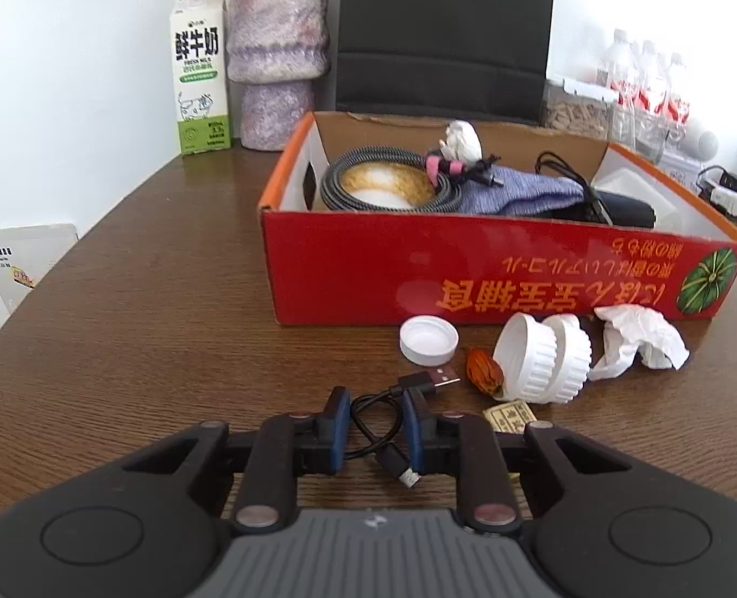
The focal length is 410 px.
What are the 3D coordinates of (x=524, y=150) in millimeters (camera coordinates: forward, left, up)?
(379, -162, 155)

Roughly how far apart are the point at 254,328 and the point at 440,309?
0.103m

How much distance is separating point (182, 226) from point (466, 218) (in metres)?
0.252

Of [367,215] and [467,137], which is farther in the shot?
[467,137]

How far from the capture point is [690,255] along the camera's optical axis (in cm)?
19.4

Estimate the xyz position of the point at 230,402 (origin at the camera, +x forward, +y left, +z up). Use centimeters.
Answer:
(17.9, 6.5, -4.9)

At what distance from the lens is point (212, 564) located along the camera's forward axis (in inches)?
1.80

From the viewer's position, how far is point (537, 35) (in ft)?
1.229

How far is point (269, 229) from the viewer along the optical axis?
0.596 ft

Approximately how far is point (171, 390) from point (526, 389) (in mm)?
167

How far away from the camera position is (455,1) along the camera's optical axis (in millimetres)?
370

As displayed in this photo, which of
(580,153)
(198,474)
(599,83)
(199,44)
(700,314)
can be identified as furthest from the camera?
(599,83)

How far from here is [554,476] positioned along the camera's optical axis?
0.228 feet

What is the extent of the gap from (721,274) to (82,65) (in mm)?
891

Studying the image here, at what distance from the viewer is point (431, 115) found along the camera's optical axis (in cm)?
45.6

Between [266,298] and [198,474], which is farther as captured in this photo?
[266,298]

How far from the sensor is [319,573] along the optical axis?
46 millimetres

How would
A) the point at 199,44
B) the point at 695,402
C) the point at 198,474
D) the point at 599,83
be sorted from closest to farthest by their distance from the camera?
1. the point at 198,474
2. the point at 695,402
3. the point at 199,44
4. the point at 599,83

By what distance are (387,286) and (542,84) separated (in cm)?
38.6

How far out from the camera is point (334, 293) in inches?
8.14

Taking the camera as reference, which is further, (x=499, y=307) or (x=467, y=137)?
(x=467, y=137)

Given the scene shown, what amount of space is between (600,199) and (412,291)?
13.5 centimetres

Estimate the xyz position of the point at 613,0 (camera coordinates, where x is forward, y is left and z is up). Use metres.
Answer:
(0.409, -0.374, 0.461)
